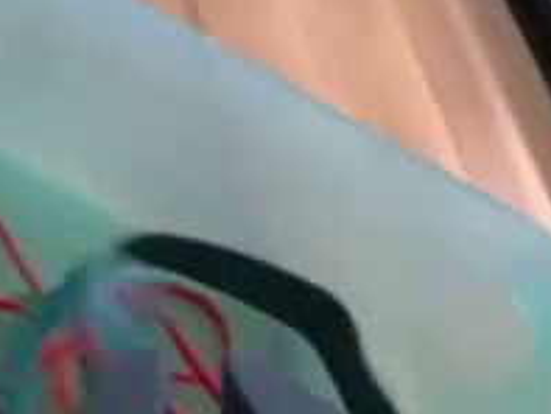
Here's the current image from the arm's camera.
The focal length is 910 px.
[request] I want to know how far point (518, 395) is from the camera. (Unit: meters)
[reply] 0.275
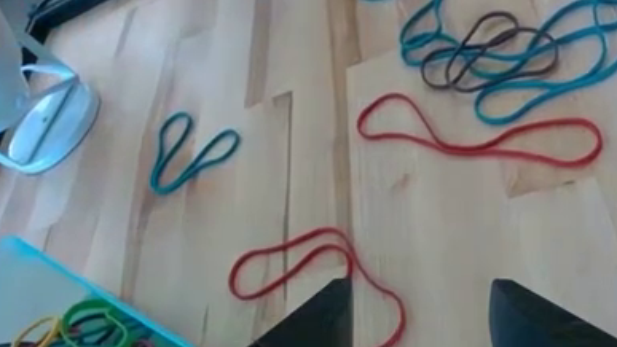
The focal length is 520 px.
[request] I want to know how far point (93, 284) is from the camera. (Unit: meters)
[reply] 0.383
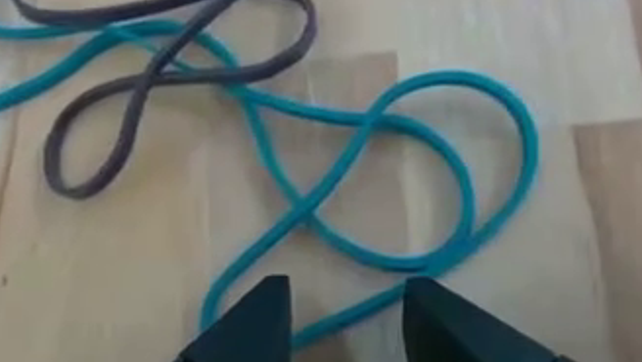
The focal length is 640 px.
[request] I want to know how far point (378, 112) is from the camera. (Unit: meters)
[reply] 0.123
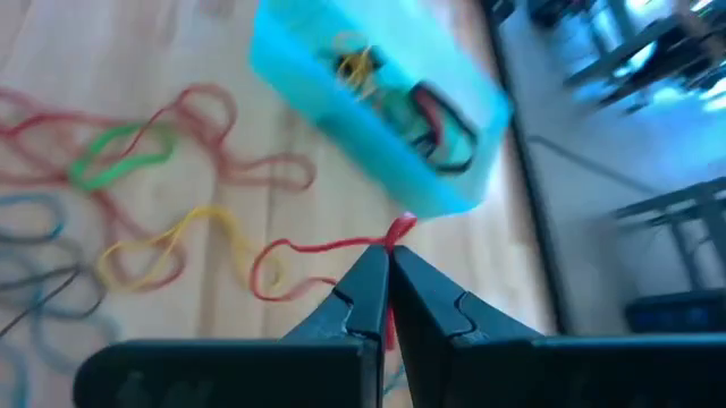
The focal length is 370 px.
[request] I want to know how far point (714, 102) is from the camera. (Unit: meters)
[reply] 4.257
